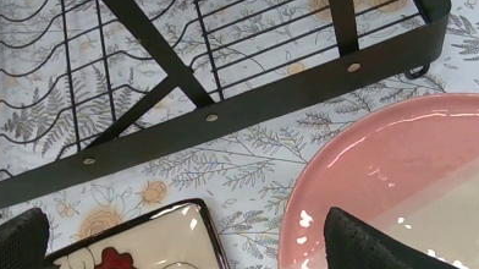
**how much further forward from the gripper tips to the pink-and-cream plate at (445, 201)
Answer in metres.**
0.089 metres forward.

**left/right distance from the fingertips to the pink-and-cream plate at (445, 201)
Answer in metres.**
0.161 metres right to line up with the pink-and-cream plate at (445, 201).

